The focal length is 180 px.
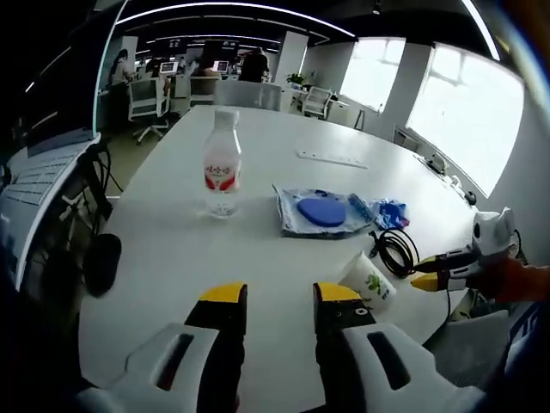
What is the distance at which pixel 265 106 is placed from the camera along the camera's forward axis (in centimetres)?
100.4

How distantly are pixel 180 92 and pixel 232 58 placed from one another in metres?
2.277

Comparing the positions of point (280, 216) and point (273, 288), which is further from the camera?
point (280, 216)

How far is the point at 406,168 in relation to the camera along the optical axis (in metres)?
0.839

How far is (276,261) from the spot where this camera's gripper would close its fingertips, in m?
0.140

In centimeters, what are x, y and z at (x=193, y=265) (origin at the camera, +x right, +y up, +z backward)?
(-12.0, -8.3, -22.2)

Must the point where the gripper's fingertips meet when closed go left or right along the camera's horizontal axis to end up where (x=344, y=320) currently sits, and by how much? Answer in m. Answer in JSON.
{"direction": "right", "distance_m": 0.033}

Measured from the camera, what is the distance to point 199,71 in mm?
1640

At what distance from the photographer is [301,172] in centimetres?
47.4

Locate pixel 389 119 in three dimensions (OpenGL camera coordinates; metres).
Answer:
(1.906, 1.503, -2.501)

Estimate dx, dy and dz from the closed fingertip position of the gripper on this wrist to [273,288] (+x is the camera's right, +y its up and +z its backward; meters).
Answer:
(-0.007, -0.062, -0.103)

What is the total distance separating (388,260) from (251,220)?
10.35 inches

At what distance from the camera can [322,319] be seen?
0.075 metres

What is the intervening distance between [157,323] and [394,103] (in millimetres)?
3606

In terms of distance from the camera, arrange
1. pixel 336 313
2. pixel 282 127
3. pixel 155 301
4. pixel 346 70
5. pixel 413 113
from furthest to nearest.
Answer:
1. pixel 346 70
2. pixel 413 113
3. pixel 282 127
4. pixel 155 301
5. pixel 336 313

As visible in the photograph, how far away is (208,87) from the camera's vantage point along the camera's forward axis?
1.792 m

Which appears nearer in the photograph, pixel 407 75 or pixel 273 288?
pixel 273 288

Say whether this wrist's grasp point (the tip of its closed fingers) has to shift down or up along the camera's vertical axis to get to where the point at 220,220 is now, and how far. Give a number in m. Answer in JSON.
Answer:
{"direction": "up", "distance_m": 0.025}

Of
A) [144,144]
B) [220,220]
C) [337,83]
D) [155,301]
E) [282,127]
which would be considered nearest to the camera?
[155,301]

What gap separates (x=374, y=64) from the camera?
2644 millimetres

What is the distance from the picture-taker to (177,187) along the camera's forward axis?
0.330 metres

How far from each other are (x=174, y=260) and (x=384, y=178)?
2.275 ft

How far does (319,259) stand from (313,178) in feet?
0.807

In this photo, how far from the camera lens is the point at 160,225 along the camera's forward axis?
0.253m

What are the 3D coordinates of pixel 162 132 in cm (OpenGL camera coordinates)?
(-167.4, 102.7, -204.0)

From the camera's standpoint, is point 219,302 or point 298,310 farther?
point 298,310

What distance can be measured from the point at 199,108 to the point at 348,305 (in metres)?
1.031
